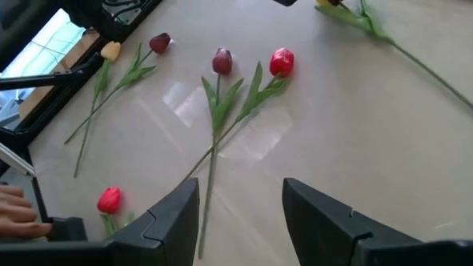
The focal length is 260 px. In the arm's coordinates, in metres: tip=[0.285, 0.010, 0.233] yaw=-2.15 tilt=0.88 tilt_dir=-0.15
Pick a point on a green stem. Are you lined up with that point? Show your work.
Green stem: at (459, 95)
Going straight down, the gripper lands at: (322, 234)
Error right in the image ≈ 0.174 m
Error up in the image ≈ 0.146 m
Image right, in the arm's axes = (cos(yaw), sin(yaw)) = (cos(-2.15), sin(-2.15)) = (-0.547, -0.837)
Image up, in the arm's axes = (-sin(yaw), cos(yaw)) = (0.837, -0.547)
Move = error right · image right + error up · image up = 0.174 · (-0.547, -0.837) + 0.146 · (0.837, -0.547) = (0.027, -0.225) m
Goal = tip + move = (0.285, 0.010) + (0.027, -0.225) = (0.312, -0.215) m
Length of the move = √(0.027² + (-0.225)²) = 0.227 m
Lined up (within 0.02 m)? 0.227 ≥ 0.02, so no
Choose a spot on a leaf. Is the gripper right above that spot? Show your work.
Leaf: at (225, 106)
Going straight down, the gripper lands at: (322, 234)
Error right in the image ≈ -0.118 m
Error up in the image ≈ 0.199 m
Image right, in the arm's axes = (cos(yaw), sin(yaw)) = (cos(-2.15), sin(-2.15)) = (-0.547, -0.837)
Image up, in the arm's axes = (-sin(yaw), cos(yaw)) = (0.837, -0.547)
Move = error right · image right + error up · image up = -0.118 · (-0.547, -0.837) + 0.199 · (0.837, -0.547) = (0.231, -0.010) m
Goal = tip + move = (0.285, 0.010) + (0.231, -0.010) = (0.516, 0.000) m
Length of the move = √(0.231² + (-0.010)²) = 0.231 m
Lined up (within 0.02 m)? 0.231 ≥ 0.02, so no
